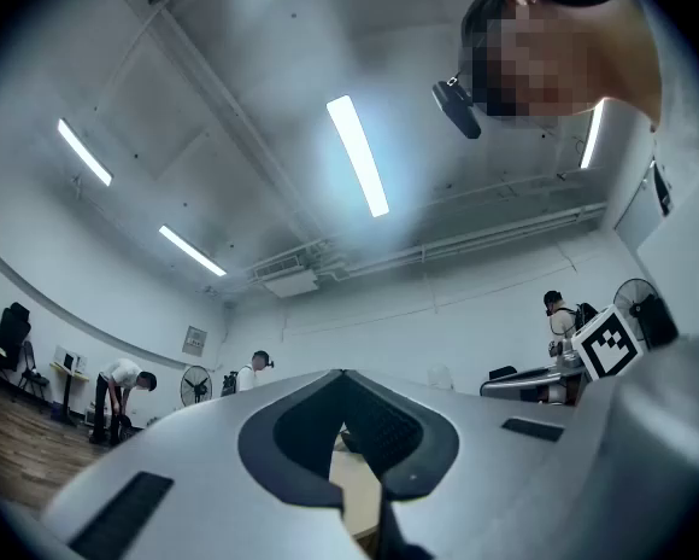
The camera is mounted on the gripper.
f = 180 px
[request] Give the 3D distance separating the surface at (497, 214) and the surface at (382, 330). [feet] A rough figure will do. Spell it out.
[reply] Nine feet.
[request] How do the surface at (217, 281) and the surface at (382, 330) compare, which is closer to the camera?
[reply] The surface at (382, 330).
[request] What's the distance to the surface at (499, 293) from the camera position in feet? A rough figure will do. Spell it out.
[reply] Seven feet.
[request] Distance between the surface at (217, 281) and the surface at (499, 293) please
[feet] A rough figure will do. Spell it out.
[reply] Seventeen feet.
